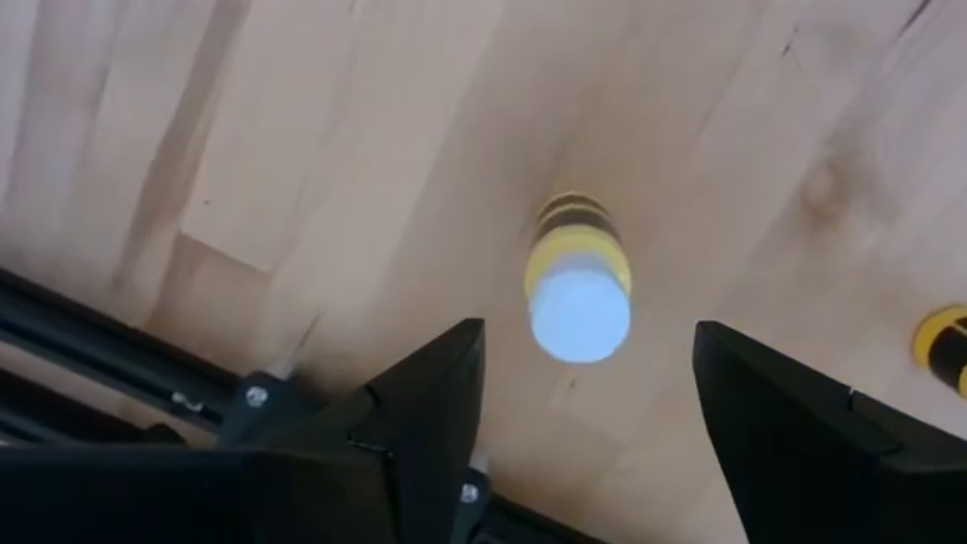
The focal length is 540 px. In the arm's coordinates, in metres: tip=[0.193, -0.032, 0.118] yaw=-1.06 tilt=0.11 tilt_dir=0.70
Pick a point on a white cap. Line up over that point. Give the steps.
White cap: at (581, 284)
Going straight down, the gripper lands at: (580, 290)
Error right in the picture ~ 0.000 m
Error up in the picture ~ 0.001 m
Picture right, in the arm's axes = (cos(yaw), sin(yaw)) = (cos(-1.06), sin(-1.06)) = (0.489, -0.872)
Picture up, in the arm's axes = (-sin(yaw), cos(yaw)) = (0.872, 0.489)
Move = error right * picture right + error up * picture up = 0.000 * (0.489, -0.872) + 0.001 * (0.872, 0.489) = (0.001, 0.000) m
Goal = tip + move = (0.193, -0.032) + (0.001, 0.000) = (0.194, -0.032) m
Distance to move = sqrt(0.001**2 + 0.000**2) = 0.001 m
Lined up already (within 0.02 m)? 0.001 < 0.02, so yes
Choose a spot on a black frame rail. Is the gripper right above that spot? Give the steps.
Black frame rail: at (100, 359)
Going straight down, the gripper lands at: (580, 290)
Error right in the picture ~ -0.218 m
Error up in the picture ~ -0.064 m
Picture right, in the arm's axes = (cos(yaw), sin(yaw)) = (cos(-1.06), sin(-1.06)) = (0.489, -0.872)
Picture up, in the arm's axes = (-sin(yaw), cos(yaw)) = (0.872, 0.489)
Move = error right * picture right + error up * picture up = -0.218 * (0.489, -0.872) + (-0.064) * (0.872, 0.489) = (-0.162, 0.159) m
Goal = tip + move = (0.193, -0.032) + (-0.162, 0.159) = (0.031, 0.127) m
Distance to move = sqrt((-0.162)**2 + 0.159**2) = 0.227 m
Lined up (within 0.02 m)? 0.227 >= 0.02, so no
